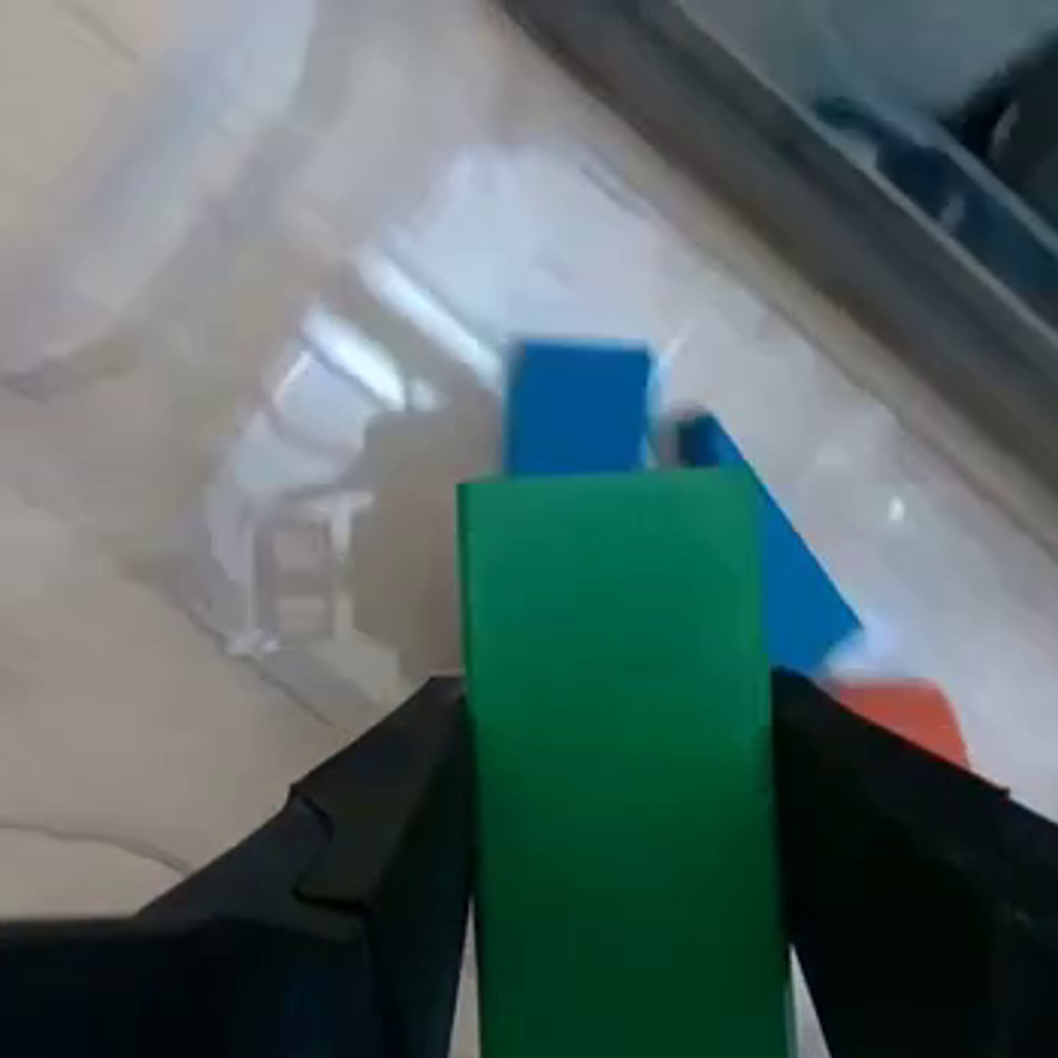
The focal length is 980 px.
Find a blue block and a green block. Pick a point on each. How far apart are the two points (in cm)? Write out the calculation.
Blue block: at (575, 382), depth ≈ 21.3 cm
Green block: at (609, 569), depth ≈ 9.4 cm
Offset in the image plane ≈ 3.8 cm
Depth offset = 21.3 - 9.4 = 11.9 cm
Straight-line distance = √(offset in the image plane² + depth offset²) = √(3.8² + 11.9²) = 12.5 cm
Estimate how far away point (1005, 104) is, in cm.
23.5
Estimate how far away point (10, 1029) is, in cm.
3.5
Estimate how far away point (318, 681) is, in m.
0.238
